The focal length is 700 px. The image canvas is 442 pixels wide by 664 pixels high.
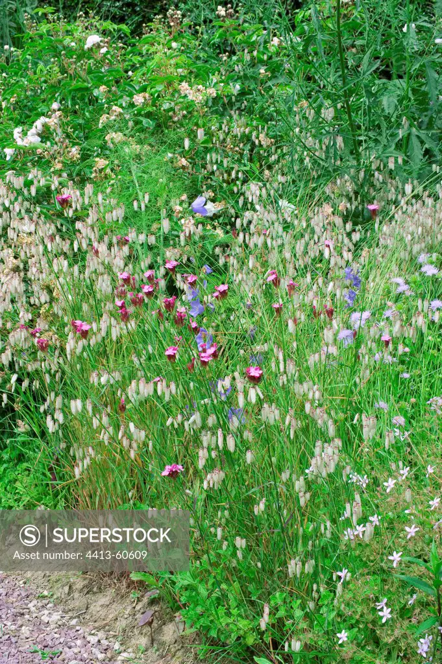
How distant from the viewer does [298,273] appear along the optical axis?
3.64 m

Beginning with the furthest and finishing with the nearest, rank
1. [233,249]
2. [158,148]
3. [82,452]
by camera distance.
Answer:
[158,148] → [233,249] → [82,452]

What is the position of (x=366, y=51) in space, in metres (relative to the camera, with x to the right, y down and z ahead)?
(0.88, -1.70, 4.25)

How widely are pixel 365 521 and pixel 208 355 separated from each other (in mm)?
781

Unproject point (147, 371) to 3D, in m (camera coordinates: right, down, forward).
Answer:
(-0.32, 0.17, 3.03)

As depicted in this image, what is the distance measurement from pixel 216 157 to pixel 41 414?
198cm

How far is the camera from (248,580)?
2383mm

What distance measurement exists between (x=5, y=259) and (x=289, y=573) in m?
2.12

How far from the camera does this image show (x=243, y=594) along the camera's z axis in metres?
2.41

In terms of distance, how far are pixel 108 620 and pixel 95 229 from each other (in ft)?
5.57

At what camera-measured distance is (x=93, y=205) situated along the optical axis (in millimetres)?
3430

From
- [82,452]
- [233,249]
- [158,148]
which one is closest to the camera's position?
[82,452]

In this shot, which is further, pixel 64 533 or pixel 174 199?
pixel 174 199

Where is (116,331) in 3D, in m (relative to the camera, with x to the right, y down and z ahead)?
(-0.41, 0.00, 2.78)

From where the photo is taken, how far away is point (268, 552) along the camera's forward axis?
2.39 m

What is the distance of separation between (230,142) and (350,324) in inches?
87.5

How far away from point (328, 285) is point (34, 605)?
1.82m

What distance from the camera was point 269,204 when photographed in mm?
4309

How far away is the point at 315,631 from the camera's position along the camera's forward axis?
213 centimetres

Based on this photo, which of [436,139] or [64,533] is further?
[436,139]

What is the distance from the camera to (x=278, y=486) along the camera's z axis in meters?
2.23

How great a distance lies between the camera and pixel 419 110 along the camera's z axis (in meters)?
4.69
